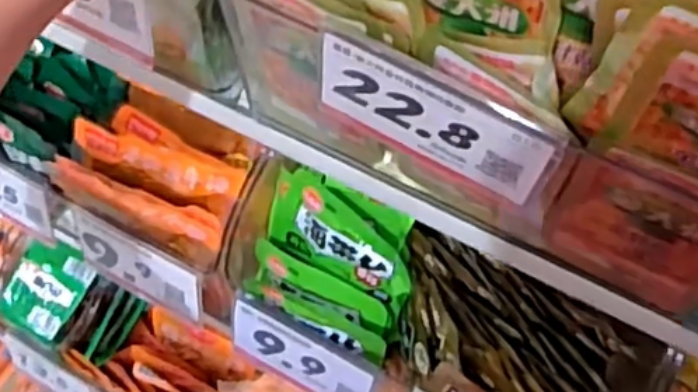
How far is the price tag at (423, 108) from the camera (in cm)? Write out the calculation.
Opposite edges: (320, 68), (543, 175)
Real size: about 9.7 cm
Size in pixels = sqrt((543 - 320)^2 + (175 - 68)^2) = 247 px
Focal length: about 860 px
Depth = focal length * real size / size in pixels = 860 * 9.7 / 247 = 33.8 cm
